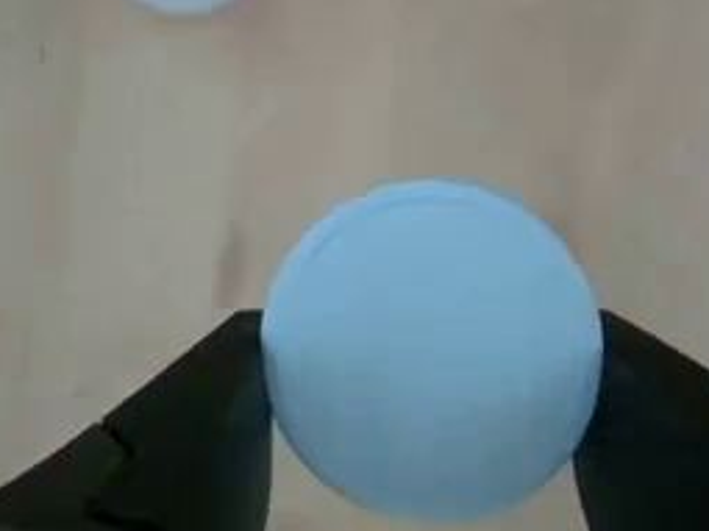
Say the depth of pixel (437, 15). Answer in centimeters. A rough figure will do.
24 cm.
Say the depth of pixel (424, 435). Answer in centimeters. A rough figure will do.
9 cm.
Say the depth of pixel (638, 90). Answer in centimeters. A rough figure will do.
24 cm.
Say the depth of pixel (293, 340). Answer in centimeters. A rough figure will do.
9 cm.
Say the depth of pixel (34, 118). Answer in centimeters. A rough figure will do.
25 cm.
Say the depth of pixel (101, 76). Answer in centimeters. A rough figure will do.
25 cm.
